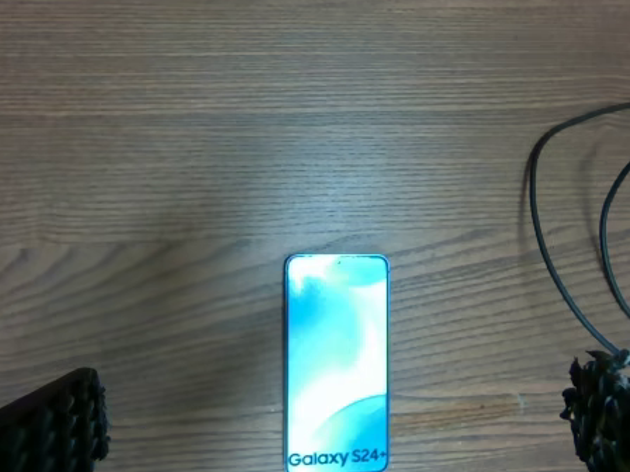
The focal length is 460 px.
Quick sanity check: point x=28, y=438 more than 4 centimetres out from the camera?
Yes
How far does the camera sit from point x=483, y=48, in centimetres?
35.9 centimetres
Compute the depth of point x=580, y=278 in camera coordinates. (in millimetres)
363 millimetres
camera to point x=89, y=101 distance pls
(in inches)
12.6 inches
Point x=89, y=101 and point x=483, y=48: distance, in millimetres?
299 millimetres
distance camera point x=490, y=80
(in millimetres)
359 millimetres
